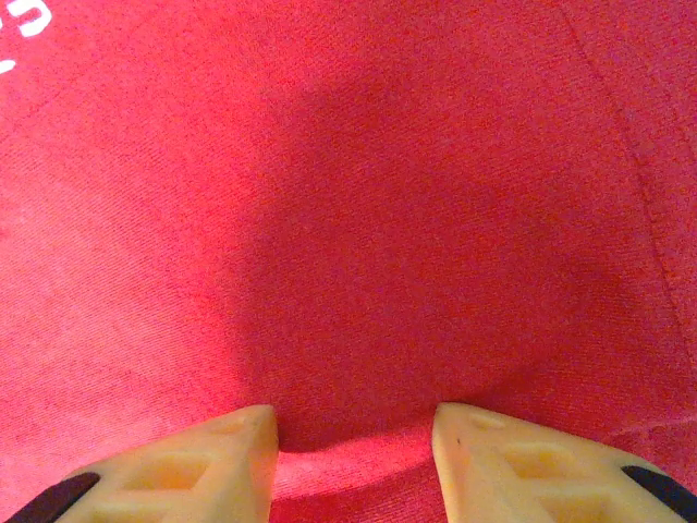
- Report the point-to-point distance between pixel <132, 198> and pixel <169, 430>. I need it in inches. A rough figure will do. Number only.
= 2
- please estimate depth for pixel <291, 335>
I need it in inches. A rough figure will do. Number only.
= 4
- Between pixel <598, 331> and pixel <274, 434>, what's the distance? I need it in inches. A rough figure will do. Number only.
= 3
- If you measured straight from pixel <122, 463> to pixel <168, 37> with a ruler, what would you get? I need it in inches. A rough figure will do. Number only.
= 3
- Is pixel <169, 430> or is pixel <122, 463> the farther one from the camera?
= pixel <169, 430>
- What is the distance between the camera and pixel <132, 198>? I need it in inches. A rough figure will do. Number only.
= 4
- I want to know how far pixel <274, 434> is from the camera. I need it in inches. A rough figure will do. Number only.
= 4
